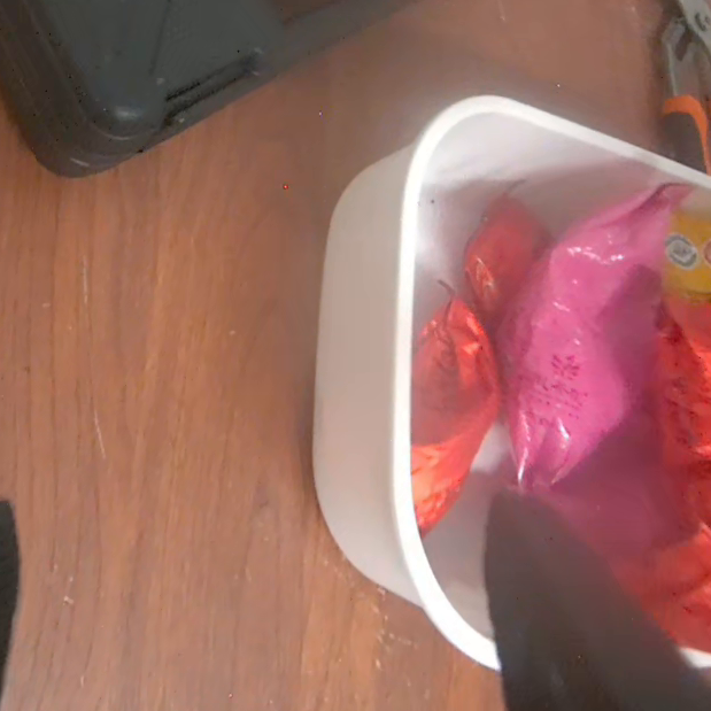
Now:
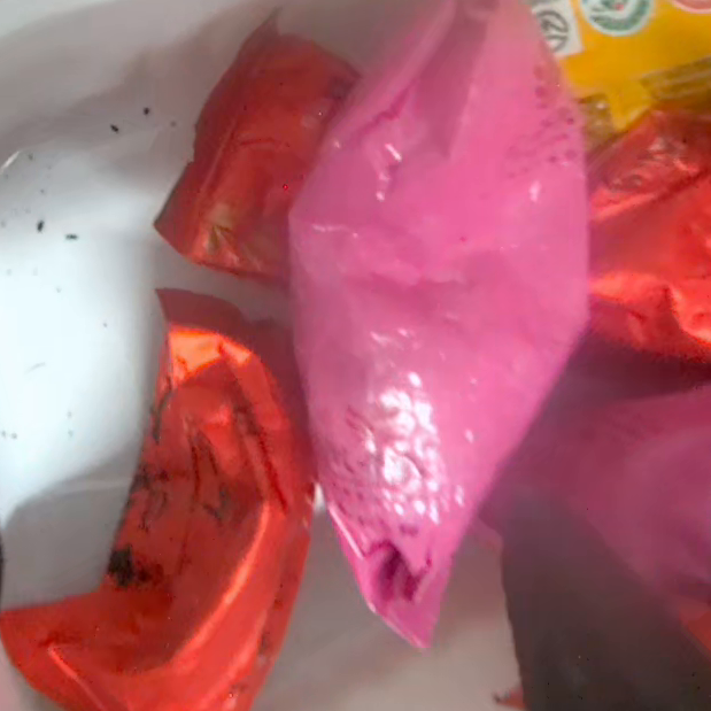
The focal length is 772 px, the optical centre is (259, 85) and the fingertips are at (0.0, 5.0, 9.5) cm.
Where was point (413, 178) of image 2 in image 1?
[603, 264]
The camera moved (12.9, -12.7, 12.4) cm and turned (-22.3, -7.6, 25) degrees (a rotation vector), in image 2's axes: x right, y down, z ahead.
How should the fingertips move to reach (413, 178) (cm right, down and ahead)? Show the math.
Match in image 1: (603, 264)
Lens distortion: small
Without the rotation = (603, 264) rotated by (22.3, 7.6, -25) degrees = (724, -233)
Parallax in y = -233 − 178 = -411 px
Pixels from centre = -233 − 85 = -318 px
Depth = (focal length × move down − pixels from centre × move ahead) ÷ parallax = (772 × (-12.7) − (-318) × 12.4) ÷ (-411) = (-9804.4 − (-3943.2)) ÷ (-411) = -5861.2 ÷ (-411) = 14.3 cm
Right of the camera = (x − centre x) × depth ÷ focal length = (413 − 259) × 14.3 ÷ 772 = 2.9 cm
Down from the camera = (y − centre y) × depth ÷ focal length = (178 − 85) × 14.3 ÷ 772 = 1.7 cm
Offset = (right, down, depth) − fingertips = (2.9, 1.7, 14.3) − (0.0, 5.0, 9.5) = (2.9, -3.3, 4.8) cm
Is that point where the fingertips would close? no
